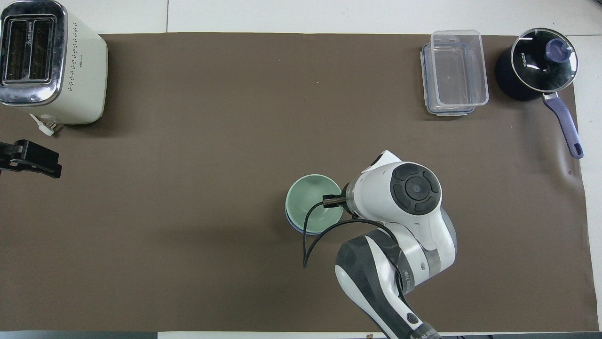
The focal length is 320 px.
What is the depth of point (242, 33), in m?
0.899
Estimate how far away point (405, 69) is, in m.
0.889
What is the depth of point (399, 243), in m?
0.442
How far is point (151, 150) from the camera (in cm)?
85.9
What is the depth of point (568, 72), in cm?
81.9
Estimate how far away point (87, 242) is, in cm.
83.8
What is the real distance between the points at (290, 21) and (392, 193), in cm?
68.0
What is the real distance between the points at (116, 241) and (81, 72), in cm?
42.5
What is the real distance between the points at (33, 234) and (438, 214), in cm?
97.9
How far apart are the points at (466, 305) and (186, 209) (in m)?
0.757
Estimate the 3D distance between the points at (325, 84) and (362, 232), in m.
0.409
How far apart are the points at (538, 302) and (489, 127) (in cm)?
46.2
